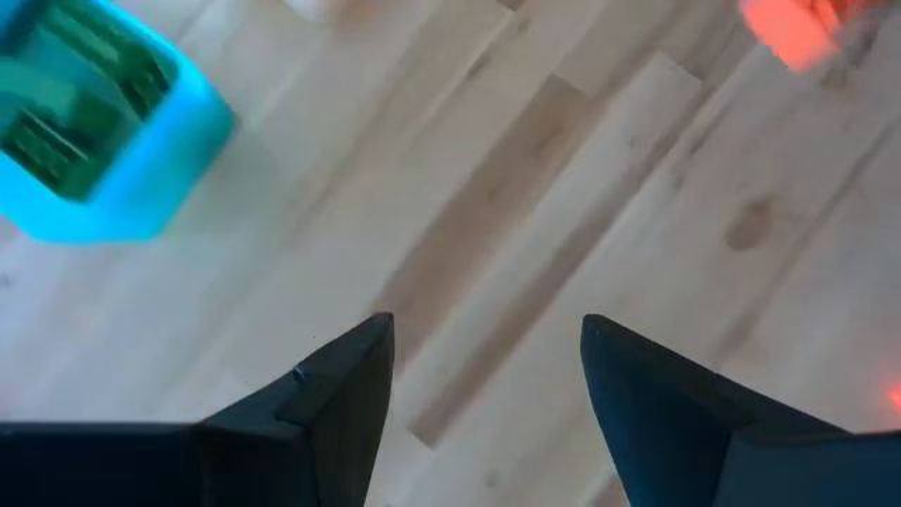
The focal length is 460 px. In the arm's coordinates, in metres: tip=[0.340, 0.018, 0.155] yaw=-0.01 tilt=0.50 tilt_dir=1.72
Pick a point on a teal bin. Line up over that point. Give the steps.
Teal bin: pixel (117, 119)
Spot straight below the gripper: (497, 328)
Offset right in the image ~ -0.256 m
Offset up in the image ~ 0.143 m
Image right, in the arm's axes = (cos(yaw), sin(yaw)) = (cos(-0.01), sin(-0.01)) = (1.000, -0.010)
Image up, in the arm's axes = (-sin(yaw), cos(yaw)) = (0.010, 1.000)
Move = offset right * image right + offset up * image up = -0.256 * (1.000, -0.010) + 0.143 * (0.010, 1.000) = (-0.255, 0.146) m
New position = tip + move = (0.340, 0.018) + (-0.255, 0.146) = (0.085, 0.164) m
Length of the move = sqrt((-0.255)**2 + 0.146**2) = 0.294 m
Lined up to begin with (within 0.02 m)? 0.294 >= 0.02, so no
